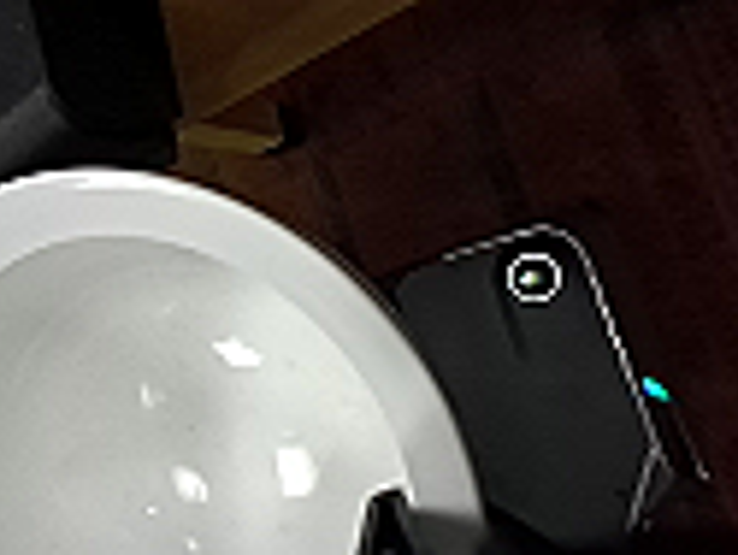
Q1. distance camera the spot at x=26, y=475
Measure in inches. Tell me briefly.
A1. Looking through the camera, the spot at x=26, y=475 is about 6.3 in away.

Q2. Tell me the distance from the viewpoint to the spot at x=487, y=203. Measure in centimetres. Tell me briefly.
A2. From where the picture was taken, the spot at x=487, y=203 is about 88.8 cm away.

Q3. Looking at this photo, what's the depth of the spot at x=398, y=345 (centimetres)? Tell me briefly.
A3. The camera sees the spot at x=398, y=345 at a depth of 12.8 cm.

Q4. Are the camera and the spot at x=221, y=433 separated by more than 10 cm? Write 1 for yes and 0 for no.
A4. 1

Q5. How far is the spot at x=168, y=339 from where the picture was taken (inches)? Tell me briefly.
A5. The spot at x=168, y=339 sits 6.3 in from the camera.

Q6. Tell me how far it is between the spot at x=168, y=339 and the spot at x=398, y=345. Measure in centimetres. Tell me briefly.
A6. The spot at x=398, y=345 lies at a distance from the spot at x=168, y=339 of about 7.5 cm.

